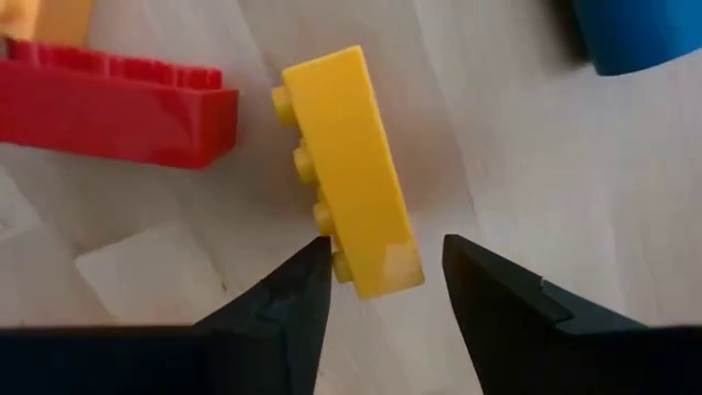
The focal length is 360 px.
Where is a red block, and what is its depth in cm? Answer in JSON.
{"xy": [93, 103], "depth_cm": 8.3}
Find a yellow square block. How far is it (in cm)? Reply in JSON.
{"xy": [325, 99], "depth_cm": 8.4}
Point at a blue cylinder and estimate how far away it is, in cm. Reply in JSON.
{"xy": [640, 32], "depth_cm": 8.9}
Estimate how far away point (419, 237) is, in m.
0.129
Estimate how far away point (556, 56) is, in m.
0.111
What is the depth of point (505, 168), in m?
0.122
